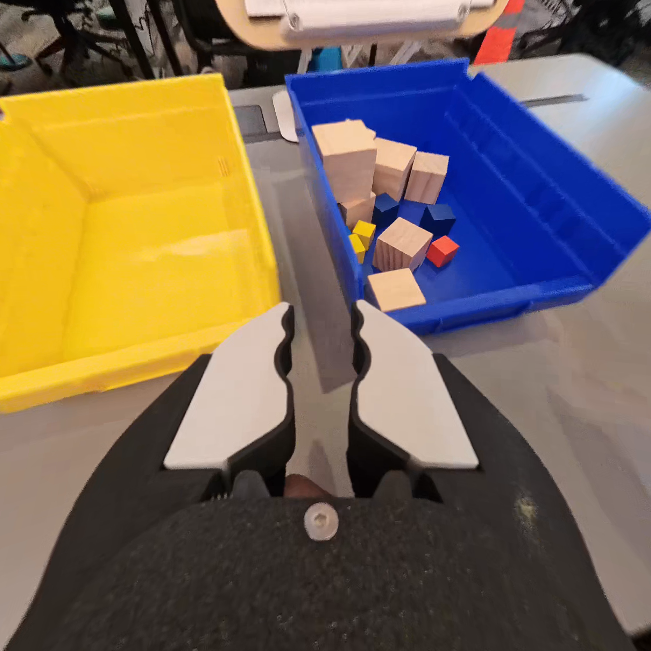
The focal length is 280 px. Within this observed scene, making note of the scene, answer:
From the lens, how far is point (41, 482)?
0.662 ft

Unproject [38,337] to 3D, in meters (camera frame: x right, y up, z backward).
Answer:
(-0.234, -0.009, -0.232)

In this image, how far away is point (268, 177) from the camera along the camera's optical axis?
0.379m

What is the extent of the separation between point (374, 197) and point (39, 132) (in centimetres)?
35.2

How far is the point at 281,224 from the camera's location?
0.334m

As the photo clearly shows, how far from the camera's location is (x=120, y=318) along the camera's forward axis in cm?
26.7

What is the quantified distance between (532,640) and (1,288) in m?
0.333

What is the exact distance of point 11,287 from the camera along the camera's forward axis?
222mm

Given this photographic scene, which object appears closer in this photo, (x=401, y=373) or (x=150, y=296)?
(x=401, y=373)

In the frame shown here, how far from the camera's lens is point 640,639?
0.546 ft

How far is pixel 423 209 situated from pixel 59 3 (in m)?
2.906

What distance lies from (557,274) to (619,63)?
11.324 feet

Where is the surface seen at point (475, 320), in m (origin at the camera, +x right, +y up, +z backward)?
(0.124, 0.005, -0.230)

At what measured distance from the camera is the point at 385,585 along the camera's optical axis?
42mm

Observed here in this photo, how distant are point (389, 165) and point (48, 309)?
353 millimetres

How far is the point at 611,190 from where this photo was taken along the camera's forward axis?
0.208 meters

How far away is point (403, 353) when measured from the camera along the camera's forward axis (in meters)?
0.094

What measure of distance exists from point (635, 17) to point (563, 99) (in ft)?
10.282

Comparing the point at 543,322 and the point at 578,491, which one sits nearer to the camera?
the point at 578,491

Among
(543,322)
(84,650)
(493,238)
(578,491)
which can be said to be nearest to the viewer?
(84,650)

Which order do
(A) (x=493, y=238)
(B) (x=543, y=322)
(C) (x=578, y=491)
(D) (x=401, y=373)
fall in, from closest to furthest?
(D) (x=401, y=373)
(C) (x=578, y=491)
(B) (x=543, y=322)
(A) (x=493, y=238)

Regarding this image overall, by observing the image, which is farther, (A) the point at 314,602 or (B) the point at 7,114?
(B) the point at 7,114

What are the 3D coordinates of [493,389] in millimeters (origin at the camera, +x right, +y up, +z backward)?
(142, -53, -236)
